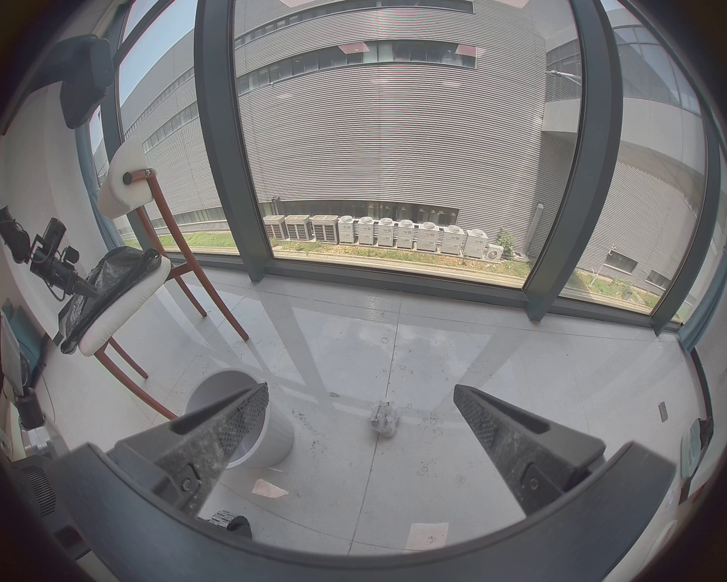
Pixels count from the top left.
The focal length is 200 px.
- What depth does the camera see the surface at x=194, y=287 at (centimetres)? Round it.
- Approximately 101cm
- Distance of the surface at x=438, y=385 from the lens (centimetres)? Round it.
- Approximately 57cm
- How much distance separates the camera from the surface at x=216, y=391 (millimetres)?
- Approximately 403mm
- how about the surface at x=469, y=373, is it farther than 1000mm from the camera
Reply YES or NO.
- NO
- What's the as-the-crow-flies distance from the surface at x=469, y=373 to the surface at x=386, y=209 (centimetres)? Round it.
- Approximately 69cm
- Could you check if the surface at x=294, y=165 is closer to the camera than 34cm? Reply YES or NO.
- NO
